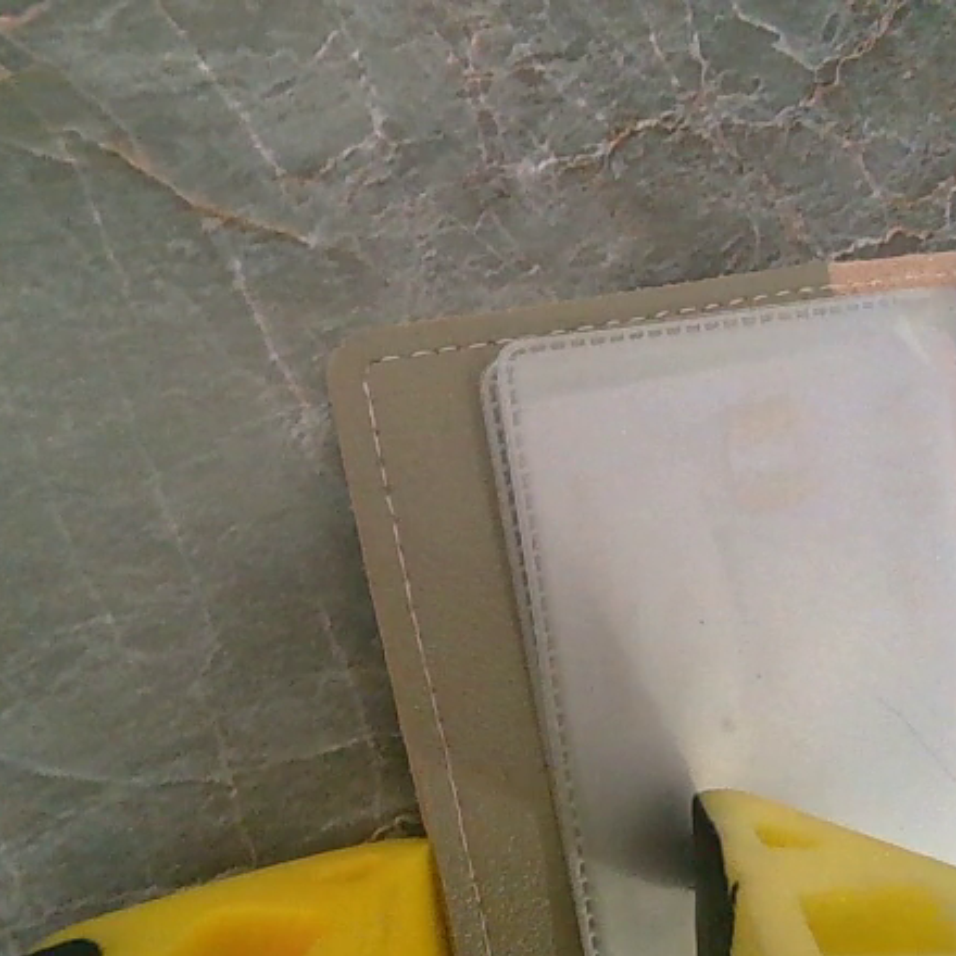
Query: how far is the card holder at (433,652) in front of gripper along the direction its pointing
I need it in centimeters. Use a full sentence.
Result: The remaining forward travel before the fingers are even with the card holder at (433,652) is 0.7 centimeters.
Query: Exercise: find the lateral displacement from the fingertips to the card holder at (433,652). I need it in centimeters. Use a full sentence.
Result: The lateral move that lines the hand up with the card holder at (433,652) is 1.4 centimeters left.
